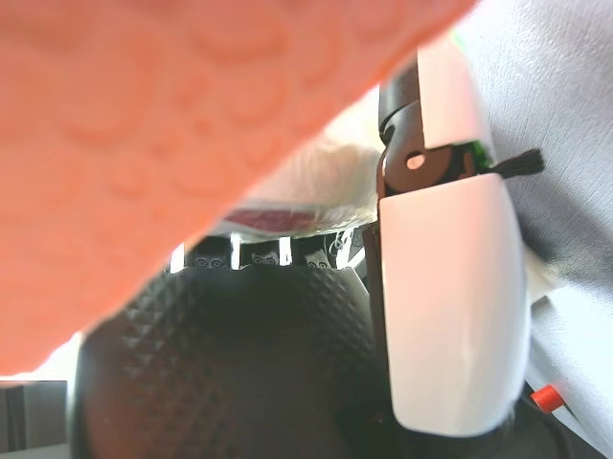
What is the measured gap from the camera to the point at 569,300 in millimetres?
186

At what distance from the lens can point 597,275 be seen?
0.138 meters

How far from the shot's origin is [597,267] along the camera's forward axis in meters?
0.133

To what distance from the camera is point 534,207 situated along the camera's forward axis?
0.475ft
